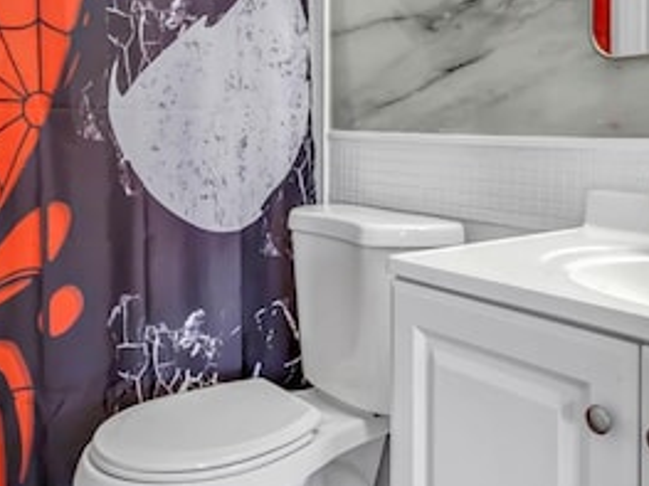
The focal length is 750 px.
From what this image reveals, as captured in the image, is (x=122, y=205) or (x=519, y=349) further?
(x=122, y=205)

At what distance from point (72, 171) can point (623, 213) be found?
3.59ft

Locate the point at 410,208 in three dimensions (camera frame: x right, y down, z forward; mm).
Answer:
(202, -83, 1708)

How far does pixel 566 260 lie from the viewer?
3.34 ft

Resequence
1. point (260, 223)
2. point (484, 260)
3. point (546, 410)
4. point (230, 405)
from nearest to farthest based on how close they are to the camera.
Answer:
point (546, 410)
point (484, 260)
point (230, 405)
point (260, 223)

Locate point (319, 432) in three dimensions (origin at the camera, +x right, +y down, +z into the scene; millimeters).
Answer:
(-6, 367, 1500)

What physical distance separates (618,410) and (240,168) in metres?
1.21

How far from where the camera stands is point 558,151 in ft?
4.47

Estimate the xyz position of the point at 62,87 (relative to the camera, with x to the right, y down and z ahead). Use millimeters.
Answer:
(-540, -327, 1556)

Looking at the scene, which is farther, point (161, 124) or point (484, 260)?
point (161, 124)

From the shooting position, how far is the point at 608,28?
4.08ft

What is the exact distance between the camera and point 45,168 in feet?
5.11

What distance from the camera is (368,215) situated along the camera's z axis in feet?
5.30

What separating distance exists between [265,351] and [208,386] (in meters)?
0.17

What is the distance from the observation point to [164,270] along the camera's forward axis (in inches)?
68.1

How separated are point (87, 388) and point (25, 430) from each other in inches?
5.5

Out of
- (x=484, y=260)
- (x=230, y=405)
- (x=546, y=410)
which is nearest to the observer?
(x=546, y=410)

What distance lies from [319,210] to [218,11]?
0.54 meters

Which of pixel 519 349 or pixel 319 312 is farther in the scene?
pixel 319 312

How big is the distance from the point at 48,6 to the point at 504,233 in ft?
3.41

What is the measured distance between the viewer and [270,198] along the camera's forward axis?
73.2 inches

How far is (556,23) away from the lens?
52.8 inches

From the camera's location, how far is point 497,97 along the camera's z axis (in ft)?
4.84
